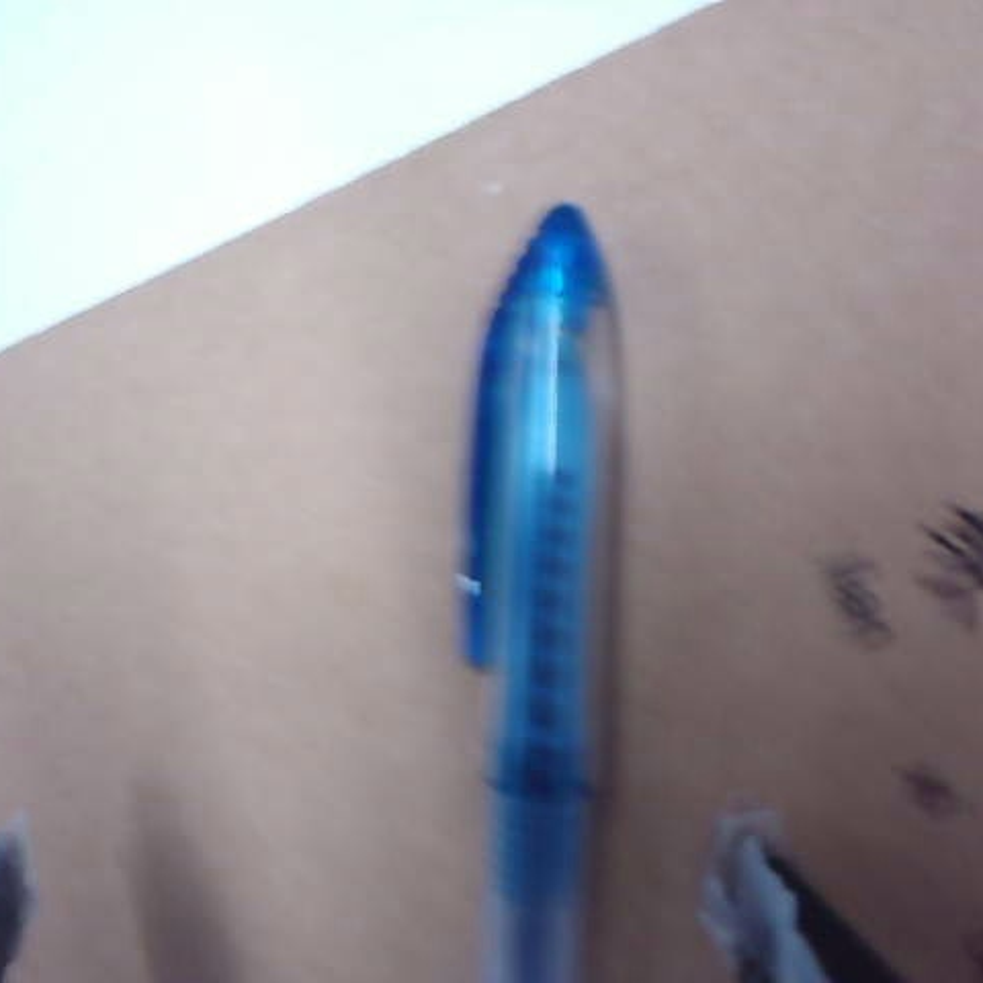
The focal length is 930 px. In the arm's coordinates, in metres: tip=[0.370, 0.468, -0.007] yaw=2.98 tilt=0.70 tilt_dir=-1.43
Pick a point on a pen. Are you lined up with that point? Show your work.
Pen: pixel (545, 617)
Spot straight below the gripper: (432, 792)
Offset right in the picture: about 0.017 m
Offset up in the picture: about 0.023 m
Picture right, in the arm's axes = (cos(yaw), sin(yaw)) = (cos(2.98), sin(2.98)) = (-0.987, 0.161)
Picture up, in the arm's axes = (-sin(yaw), cos(yaw)) = (-0.161, -0.987)
Move = offset right * picture right + offset up * picture up = 0.017 * (-0.987, 0.161) + 0.023 * (-0.161, -0.987) = (-0.020, -0.020) m
Goal = tip + move = (0.370, 0.468) + (-0.020, -0.020) = (0.350, 0.448) m
Length of the move = sqrt((-0.020)^2 + (-0.020)^2) = 0.028 m
Lined up (within 0.02 m)? 0.028 >= 0.02, so no
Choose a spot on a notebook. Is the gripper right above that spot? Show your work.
Notebook: pixel (189, 617)
Spot straight below the gripper: (432, 792)
Offset right in the picture: about -0.037 m
Offset up in the picture: about 0.021 m
Picture right, in the arm's axes = (cos(yaw), sin(yaw)) = (cos(2.98), sin(2.98)) = (-0.987, 0.161)
Picture up, in the arm's axes = (-sin(yaw), cos(yaw)) = (-0.161, -0.987)
Move = offset right * picture right + offset up * picture up = -0.037 * (-0.987, 0.161) + 0.021 * (-0.161, -0.987) = (0.033, -0.027) m
Goal = tip + move = (0.370, 0.468) + (0.033, -0.027) = (0.403, 0.441) m
Length of the move = sqrt(0.033^2 + (-0.027)^2) = 0.043 m
Lined up (within 0.02 m)? 0.043 >= 0.02, so no
